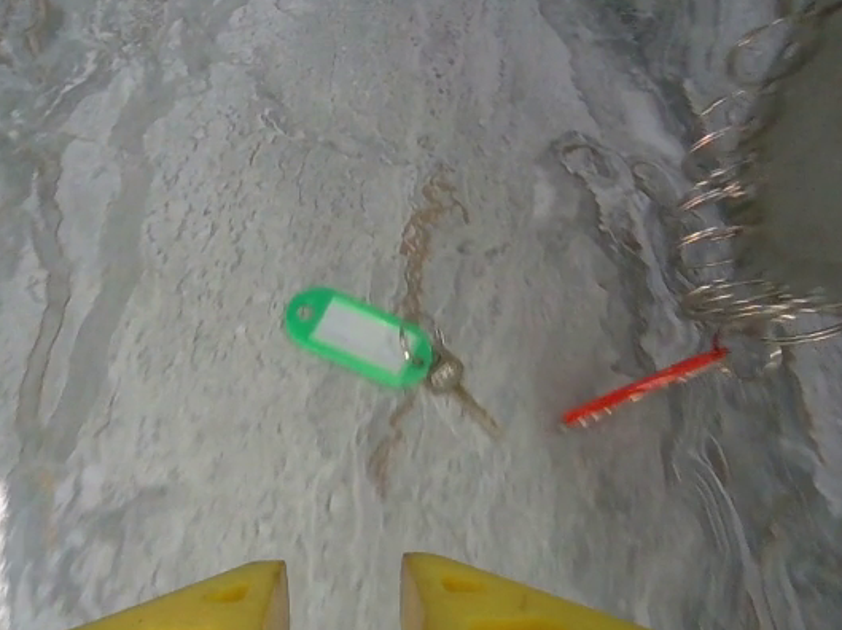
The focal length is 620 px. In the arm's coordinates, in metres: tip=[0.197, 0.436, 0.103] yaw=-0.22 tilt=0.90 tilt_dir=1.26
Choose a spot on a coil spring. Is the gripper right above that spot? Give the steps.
Coil spring: pixel (731, 303)
Spot straight below the gripper: (312, 618)
Error right in the image ≈ 0.147 m
Error up in the image ≈ 0.102 m
Image right, in the arm's axes = (cos(yaw), sin(yaw)) = (cos(-0.22), sin(-0.22)) = (0.976, -0.218)
Image up, in the arm's axes = (-sin(yaw), cos(yaw)) = (0.218, 0.976)
Move = error right × image right + error up × image up = 0.147 × (0.976, -0.218) + 0.102 × (0.218, 0.976) = (0.166, 0.068) m
Target = tip + move = (0.197, 0.436) + (0.166, 0.068) = (0.363, 0.504) m
Length of the move = √(0.166² + 0.068²) = 0.179 m
Lined up (within 0.02 m)? 0.179 ≥ 0.02, so no
